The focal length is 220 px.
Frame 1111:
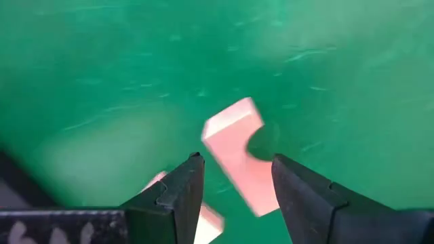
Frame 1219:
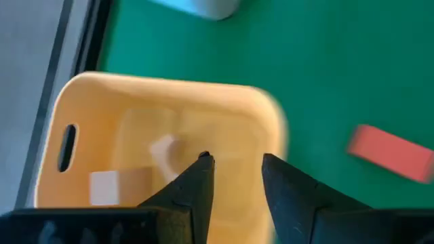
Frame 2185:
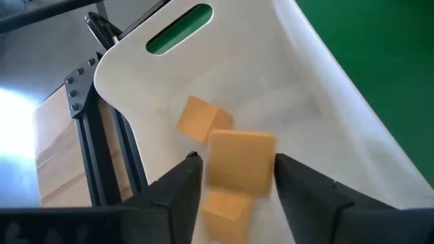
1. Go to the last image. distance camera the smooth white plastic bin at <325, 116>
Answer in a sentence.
The distance from the camera to the smooth white plastic bin at <325, 116> comes out to 16.7cm.
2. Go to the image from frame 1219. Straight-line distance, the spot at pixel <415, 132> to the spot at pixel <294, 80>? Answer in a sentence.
As the crow flies, the spot at pixel <415, 132> to the spot at pixel <294, 80> is 12.3cm.
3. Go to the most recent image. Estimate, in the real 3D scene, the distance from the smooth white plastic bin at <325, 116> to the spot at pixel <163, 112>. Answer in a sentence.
The distance of the smooth white plastic bin at <325, 116> from the spot at pixel <163, 112> is about 14.5cm.
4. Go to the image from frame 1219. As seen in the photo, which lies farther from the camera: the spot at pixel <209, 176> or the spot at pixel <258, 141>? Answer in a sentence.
Measured from the camera, the farther of the spot at pixel <209, 176> and the spot at pixel <258, 141> is the spot at pixel <258, 141>.
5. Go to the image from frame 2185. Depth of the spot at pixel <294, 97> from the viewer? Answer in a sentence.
The spot at pixel <294, 97> lies at roughly 18.0cm from the camera.
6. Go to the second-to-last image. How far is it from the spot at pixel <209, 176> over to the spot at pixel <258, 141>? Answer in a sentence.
The actual distance between the spot at pixel <209, 176> and the spot at pixel <258, 141> is close to 15.7cm.
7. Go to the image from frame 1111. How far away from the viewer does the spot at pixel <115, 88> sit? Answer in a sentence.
The spot at pixel <115, 88> has a depth from the camera of 13.5cm.
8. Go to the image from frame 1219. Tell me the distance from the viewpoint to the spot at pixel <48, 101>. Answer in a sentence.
The spot at pixel <48, 101> lies at roughly 136.9cm from the camera.
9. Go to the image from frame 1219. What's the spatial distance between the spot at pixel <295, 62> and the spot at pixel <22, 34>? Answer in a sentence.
The direct distance between the spot at pixel <295, 62> and the spot at pixel <22, 34> works out to 195.6cm.
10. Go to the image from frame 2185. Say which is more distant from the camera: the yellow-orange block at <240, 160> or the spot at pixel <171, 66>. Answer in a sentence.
Of the two, the yellow-orange block at <240, 160> and the spot at pixel <171, 66>, the farther is the spot at pixel <171, 66>.
